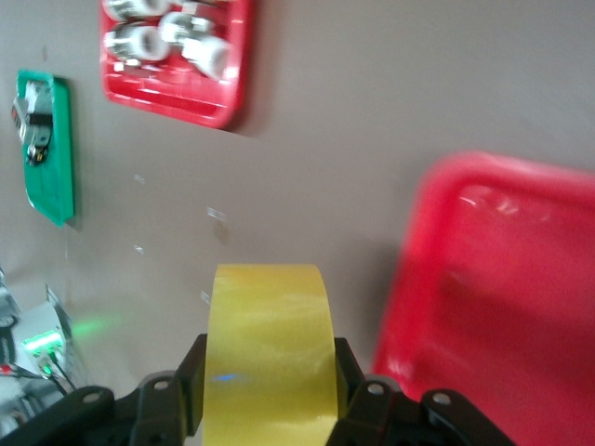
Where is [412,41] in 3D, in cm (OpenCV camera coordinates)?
(8.8, -14.4, 28.1)

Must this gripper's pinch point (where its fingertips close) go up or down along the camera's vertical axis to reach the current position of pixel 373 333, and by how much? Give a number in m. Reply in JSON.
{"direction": "down", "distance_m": 0.045}

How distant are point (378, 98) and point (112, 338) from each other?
76.4 cm

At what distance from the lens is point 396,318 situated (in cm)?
29.1

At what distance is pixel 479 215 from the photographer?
0.266 meters

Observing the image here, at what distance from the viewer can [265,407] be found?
5.52 inches

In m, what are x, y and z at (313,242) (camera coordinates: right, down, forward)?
(0.014, 0.018, 0.377)

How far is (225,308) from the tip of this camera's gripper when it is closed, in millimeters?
32

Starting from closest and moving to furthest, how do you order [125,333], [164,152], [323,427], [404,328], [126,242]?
[323,427] → [404,328] → [164,152] → [126,242] → [125,333]

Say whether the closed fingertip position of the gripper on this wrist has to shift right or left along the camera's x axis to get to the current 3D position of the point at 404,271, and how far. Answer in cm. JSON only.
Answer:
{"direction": "right", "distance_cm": 9.2}

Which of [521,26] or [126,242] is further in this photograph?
[126,242]

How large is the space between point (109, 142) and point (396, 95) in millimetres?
564

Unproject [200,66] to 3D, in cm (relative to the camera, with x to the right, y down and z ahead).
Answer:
(-10.8, -17.1, 38.7)

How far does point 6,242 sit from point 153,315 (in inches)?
44.13

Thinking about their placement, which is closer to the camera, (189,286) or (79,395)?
(79,395)

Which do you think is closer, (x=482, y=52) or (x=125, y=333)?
(x=482, y=52)

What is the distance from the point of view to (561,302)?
24.0cm

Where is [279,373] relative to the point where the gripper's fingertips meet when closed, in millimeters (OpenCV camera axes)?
(3, 0, -19)

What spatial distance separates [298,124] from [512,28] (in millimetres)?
195

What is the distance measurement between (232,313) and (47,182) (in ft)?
3.233

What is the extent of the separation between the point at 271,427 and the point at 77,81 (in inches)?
31.74

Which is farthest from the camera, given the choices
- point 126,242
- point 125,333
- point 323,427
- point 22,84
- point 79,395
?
point 22,84

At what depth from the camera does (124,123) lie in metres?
0.610

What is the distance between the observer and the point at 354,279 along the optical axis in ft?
1.148

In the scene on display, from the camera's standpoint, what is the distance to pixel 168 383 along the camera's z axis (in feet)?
0.387

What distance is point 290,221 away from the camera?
39.4 centimetres

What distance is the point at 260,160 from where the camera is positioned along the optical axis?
0.410 m
